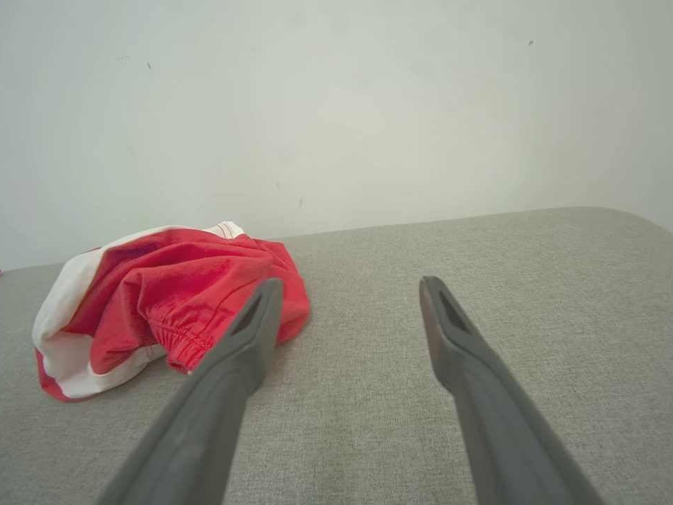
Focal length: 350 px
What's the depth to point [248, 102]?
A. 139.4 centimeters
B. 89.9 centimeters
C. 58.0 centimeters
D. 216.1 centimeters
Answer: C. 58.0 centimeters
Find the depth of point [587, 128].
A. 27.2 centimeters
B. 52.8 centimeters
C. 7.2 centimeters
D. 14.0 centimeters
Answer: B. 52.8 centimeters
Find which of point [580, 278] and point [599, 177] lies farther from the camera.
A. point [580, 278]
B. point [599, 177]
Answer: B. point [599, 177]
From the camera, how far is point [300, 211]?
A. 123.3 centimeters
B. 64.3 centimeters
C. 33.5 centimeters
Answer: B. 64.3 centimeters
